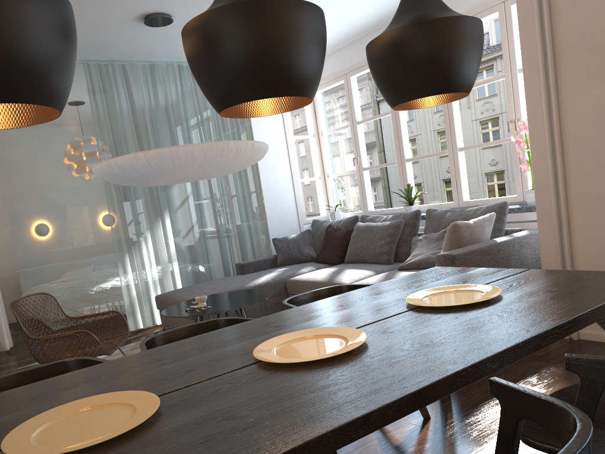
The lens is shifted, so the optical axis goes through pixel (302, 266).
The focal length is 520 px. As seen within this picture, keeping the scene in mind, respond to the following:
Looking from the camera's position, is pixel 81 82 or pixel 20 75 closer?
pixel 20 75

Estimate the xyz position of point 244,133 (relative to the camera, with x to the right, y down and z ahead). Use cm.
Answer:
(-68, -154, 607)

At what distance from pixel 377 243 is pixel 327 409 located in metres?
3.83

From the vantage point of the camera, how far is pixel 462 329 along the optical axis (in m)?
1.57

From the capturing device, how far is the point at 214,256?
5.89 meters

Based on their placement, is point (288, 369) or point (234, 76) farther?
point (288, 369)

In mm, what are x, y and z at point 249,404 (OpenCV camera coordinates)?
(-126, 326, 1233)

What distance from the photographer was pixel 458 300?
6.34ft

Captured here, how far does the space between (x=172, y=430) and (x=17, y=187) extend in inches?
175

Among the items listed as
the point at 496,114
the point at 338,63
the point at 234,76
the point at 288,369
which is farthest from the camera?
the point at 496,114

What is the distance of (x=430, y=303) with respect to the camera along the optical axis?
1.96 m

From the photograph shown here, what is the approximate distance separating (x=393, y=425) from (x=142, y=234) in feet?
12.3

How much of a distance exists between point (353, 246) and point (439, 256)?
5.88ft

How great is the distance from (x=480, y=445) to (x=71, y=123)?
182 inches

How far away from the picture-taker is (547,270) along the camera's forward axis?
2.23 metres

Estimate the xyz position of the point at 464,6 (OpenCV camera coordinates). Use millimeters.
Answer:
(1422, -2283, 4599)

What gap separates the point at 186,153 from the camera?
377 cm

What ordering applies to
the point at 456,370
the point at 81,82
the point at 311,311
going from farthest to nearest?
the point at 81,82 → the point at 311,311 → the point at 456,370

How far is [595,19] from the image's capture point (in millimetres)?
2883

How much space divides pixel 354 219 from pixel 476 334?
405 cm

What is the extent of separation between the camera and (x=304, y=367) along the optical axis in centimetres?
144

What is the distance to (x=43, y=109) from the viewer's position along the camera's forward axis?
129 centimetres

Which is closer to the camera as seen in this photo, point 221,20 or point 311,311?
point 221,20
